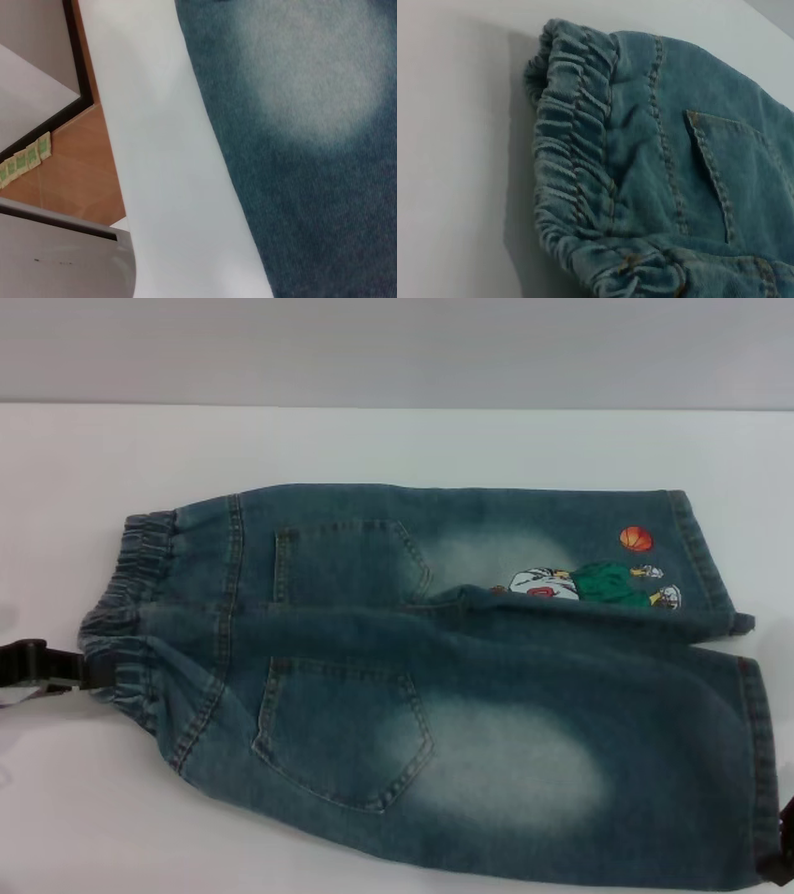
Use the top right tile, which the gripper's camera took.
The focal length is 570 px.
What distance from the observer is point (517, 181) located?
228mm

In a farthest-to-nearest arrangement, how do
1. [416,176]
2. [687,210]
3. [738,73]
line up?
[738,73]
[687,210]
[416,176]

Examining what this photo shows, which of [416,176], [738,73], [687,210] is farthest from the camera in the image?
[738,73]

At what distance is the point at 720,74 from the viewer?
1.227 feet

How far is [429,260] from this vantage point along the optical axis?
0.613 feet

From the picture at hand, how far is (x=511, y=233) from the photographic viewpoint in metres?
0.214

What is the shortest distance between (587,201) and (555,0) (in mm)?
126

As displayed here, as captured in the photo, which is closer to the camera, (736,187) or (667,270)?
(667,270)

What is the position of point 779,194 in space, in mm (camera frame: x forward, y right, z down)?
(382, 125, 31)

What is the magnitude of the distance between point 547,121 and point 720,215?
0.125m

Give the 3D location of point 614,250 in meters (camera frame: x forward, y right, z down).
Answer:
(0.209, 0.007, 0.037)

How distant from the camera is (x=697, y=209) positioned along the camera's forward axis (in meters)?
0.293

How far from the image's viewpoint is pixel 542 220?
20.9 cm

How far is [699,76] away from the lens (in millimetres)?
350

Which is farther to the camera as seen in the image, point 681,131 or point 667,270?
point 681,131

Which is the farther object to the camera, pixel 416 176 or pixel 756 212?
pixel 756 212

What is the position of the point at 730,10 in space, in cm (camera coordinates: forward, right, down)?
(48.1, 11.3, -11.5)

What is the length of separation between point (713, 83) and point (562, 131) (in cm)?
16.5

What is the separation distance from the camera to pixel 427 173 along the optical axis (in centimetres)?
20.1

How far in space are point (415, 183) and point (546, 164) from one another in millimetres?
48

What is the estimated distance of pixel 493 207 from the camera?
21.4 cm

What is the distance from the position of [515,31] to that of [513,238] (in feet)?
0.336
